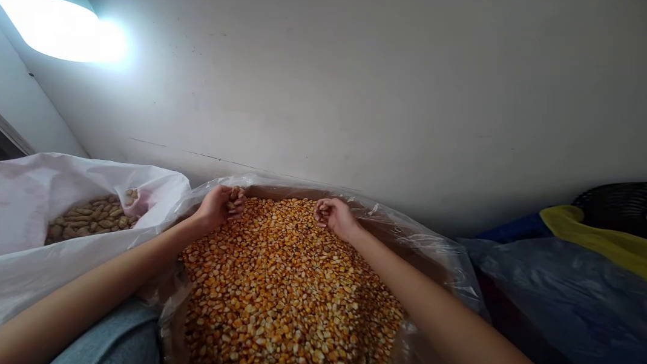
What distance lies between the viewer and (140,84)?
27.7cm

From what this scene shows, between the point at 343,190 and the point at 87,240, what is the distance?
45.5 cm

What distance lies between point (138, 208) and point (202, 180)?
0.631 feet

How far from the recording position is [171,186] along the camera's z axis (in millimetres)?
400

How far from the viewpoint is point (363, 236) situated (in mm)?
343

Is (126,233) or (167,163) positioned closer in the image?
(126,233)

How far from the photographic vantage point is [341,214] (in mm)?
362

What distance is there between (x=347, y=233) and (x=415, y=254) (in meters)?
0.156

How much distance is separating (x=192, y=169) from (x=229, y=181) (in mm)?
189

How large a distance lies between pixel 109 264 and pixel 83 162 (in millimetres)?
350

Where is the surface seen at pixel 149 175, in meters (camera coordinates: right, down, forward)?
(-0.447, -0.021, 0.395)

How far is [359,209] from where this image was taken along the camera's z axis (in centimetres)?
45.6

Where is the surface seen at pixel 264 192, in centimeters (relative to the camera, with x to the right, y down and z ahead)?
(-12.6, 3.1, 40.1)

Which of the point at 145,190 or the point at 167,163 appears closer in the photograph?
the point at 145,190

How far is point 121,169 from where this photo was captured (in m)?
0.340

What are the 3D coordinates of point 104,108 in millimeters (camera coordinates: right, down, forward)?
(-496, -228, 307)

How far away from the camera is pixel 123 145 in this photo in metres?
0.385

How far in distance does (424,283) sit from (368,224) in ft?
0.685

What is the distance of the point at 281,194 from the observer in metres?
0.421

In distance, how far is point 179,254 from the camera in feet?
0.880

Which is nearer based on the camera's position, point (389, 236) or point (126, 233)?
point (126, 233)
